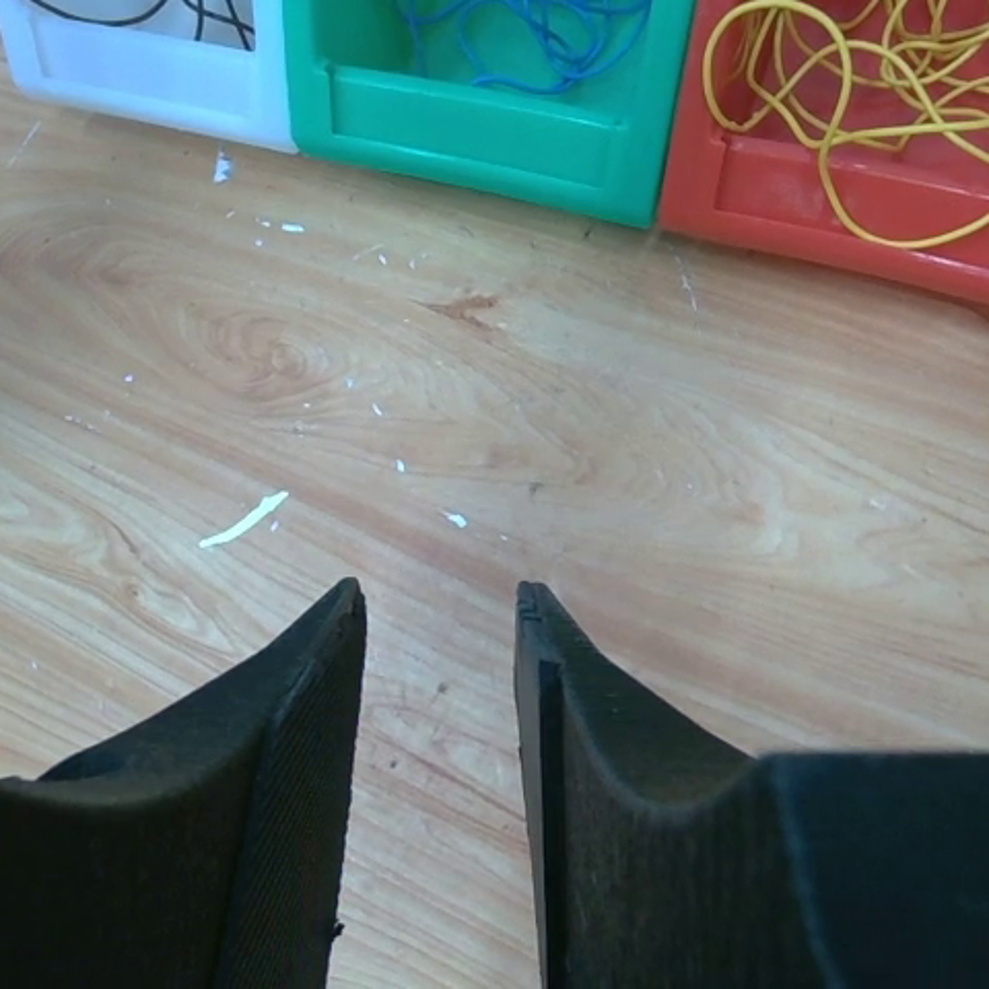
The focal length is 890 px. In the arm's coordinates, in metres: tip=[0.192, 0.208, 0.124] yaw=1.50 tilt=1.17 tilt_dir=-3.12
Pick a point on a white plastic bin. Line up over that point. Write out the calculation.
White plastic bin: pixel (143, 73)
Where the gripper would land: (546, 671)
Offset right in the image: about -0.126 m
Offset up in the image: about 0.197 m
Image right, in the arm's axes = (cos(yaw), sin(yaw)) = (cos(1.50), sin(1.50)) = (0.071, 0.997)
Image up, in the arm's axes = (-sin(yaw), cos(yaw)) = (-0.997, 0.071)
Move = offset right * image right + offset up * image up = -0.126 * (0.071, 0.997) + 0.197 * (-0.997, 0.071) = (-0.205, -0.112) m
Goal = tip + move = (0.192, 0.208) + (-0.205, -0.112) = (-0.013, 0.096) m
Length of the move = sqrt((-0.205)^2 + (-0.112)^2) = 0.234 m
Lined up before moving (within 0.02 m)? 0.234 >= 0.02, so no
